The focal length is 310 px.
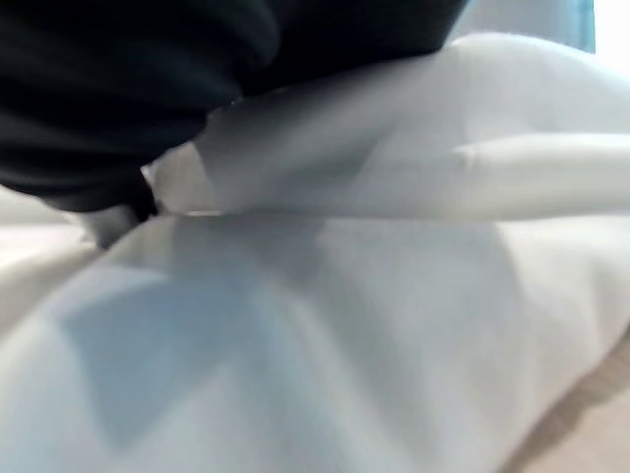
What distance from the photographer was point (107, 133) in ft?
0.19

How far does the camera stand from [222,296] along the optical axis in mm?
80

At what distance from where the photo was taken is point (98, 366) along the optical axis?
6.8 cm

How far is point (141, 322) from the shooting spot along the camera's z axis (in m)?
0.07

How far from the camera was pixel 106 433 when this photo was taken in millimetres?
63

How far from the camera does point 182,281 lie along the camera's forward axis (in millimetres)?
80

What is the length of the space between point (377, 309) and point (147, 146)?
0.217 ft

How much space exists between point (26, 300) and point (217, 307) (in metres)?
0.05

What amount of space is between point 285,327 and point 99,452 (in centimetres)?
4.5

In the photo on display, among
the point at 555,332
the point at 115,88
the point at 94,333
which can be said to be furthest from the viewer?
the point at 555,332

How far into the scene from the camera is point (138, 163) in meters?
0.07

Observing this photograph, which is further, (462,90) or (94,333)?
(462,90)

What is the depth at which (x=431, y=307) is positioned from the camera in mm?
85

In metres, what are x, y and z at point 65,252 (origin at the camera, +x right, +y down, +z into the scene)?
(-0.077, 0.000, 0.098)

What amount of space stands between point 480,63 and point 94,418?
0.445 feet

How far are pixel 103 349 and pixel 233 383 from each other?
0.099 feet

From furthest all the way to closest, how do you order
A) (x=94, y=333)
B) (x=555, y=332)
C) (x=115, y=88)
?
(x=555, y=332) > (x=94, y=333) > (x=115, y=88)

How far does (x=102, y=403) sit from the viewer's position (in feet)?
0.21

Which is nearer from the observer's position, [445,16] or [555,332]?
[445,16]

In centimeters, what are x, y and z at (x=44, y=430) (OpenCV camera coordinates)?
(-5.2, 3.5, 6.1)

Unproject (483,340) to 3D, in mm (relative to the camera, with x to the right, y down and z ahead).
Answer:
(50, 24, 87)

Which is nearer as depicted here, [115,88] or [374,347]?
[115,88]

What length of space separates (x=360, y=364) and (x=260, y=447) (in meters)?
0.03
